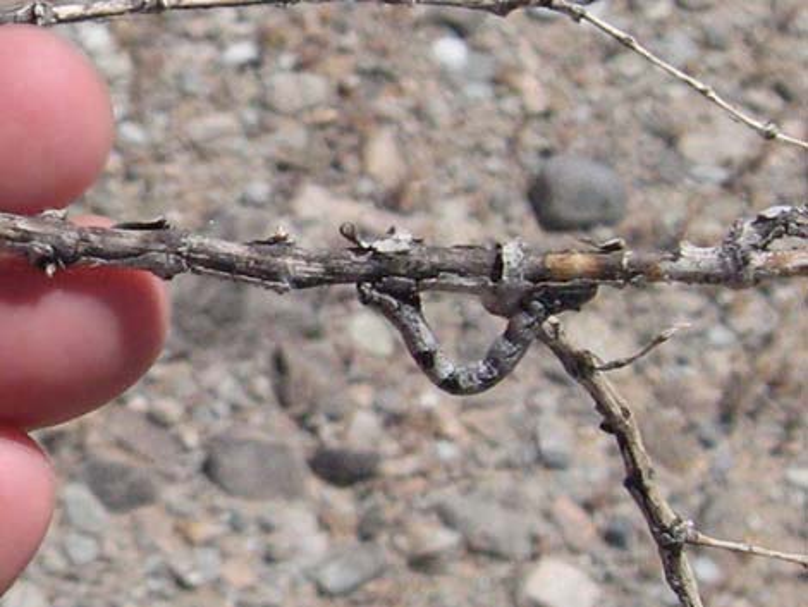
- the rounded stone at x=576, y=195 width estimate: 0.03 metres
